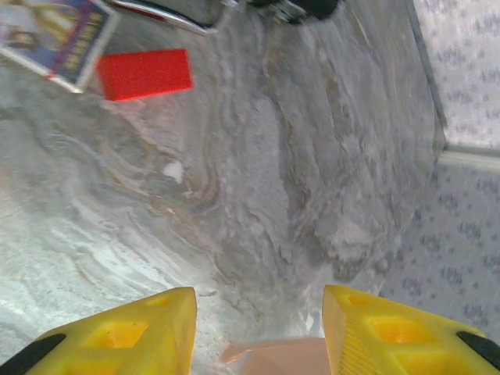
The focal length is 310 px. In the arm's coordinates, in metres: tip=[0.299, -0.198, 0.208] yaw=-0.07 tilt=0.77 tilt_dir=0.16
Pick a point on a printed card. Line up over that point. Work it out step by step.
Printed card: at (55, 35)
Where the gripper would land: (81, 182)
Error right in the image ~ -0.005 m
Error up in the image ~ 0.098 m
Image right, in the arm's axes = (cos(yaw), sin(yaw)) = (cos(-0.07), sin(-0.07)) = (0.998, -0.070)
Image up, in the arm's axes = (-sin(yaw), cos(yaw)) = (0.070, 0.998)
Move = error right * image right + error up * image up = -0.005 * (0.998, -0.070) + 0.098 * (0.070, 0.998) = (0.002, 0.098) m
Goal = tip + move = (0.299, -0.198) + (0.002, 0.098) = (0.301, -0.100) m
Distance to move = sqrt(0.002**2 + 0.098**2) = 0.098 m
Lined up already (within 0.02 m)? 0.098 >= 0.02, so no
